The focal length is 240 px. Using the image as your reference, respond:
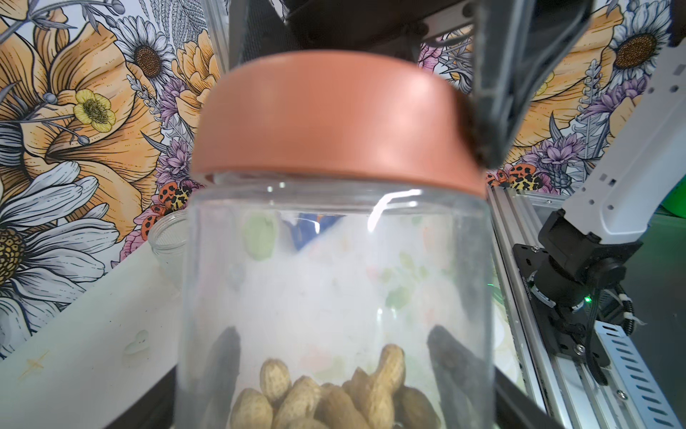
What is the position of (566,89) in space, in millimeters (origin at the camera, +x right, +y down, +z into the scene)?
(486, -231, 505)

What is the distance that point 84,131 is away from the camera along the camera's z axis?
1.331ft

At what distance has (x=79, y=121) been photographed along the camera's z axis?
1.304ft

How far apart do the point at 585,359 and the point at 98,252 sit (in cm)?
80.1

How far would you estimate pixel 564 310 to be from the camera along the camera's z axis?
365 millimetres

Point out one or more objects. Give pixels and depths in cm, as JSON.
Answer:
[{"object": "jar", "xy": [333, 279], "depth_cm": 5.6}]

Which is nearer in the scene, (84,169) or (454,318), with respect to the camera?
(454,318)

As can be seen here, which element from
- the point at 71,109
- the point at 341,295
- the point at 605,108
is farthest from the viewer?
the point at 605,108

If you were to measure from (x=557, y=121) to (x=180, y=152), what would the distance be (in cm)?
88.0

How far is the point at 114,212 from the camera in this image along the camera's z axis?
470 millimetres

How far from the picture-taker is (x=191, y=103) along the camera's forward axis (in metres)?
0.60

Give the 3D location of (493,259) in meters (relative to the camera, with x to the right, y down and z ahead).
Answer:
(0.311, 0.095, 0.473)

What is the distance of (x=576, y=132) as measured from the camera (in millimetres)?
540

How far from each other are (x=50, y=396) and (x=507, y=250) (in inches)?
29.12

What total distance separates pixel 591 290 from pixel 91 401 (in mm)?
688

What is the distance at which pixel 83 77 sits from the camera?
1.289ft

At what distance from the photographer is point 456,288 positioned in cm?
6.2

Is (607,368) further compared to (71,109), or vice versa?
(71,109)
